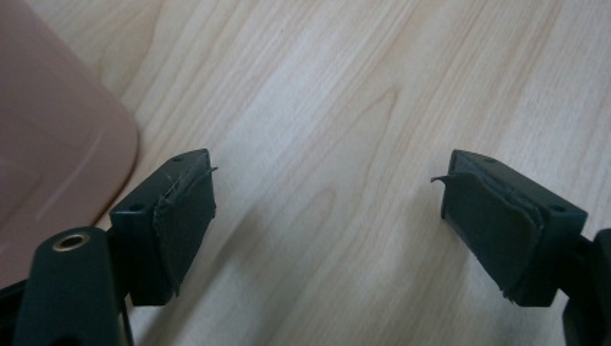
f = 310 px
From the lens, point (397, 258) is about 100 mm away.
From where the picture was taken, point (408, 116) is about 119 mm away.
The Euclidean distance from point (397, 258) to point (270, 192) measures 49 mm.
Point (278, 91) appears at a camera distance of 130 mm.
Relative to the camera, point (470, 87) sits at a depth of 120 mm.
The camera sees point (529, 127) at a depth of 112 mm.
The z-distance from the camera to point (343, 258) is 102 mm.
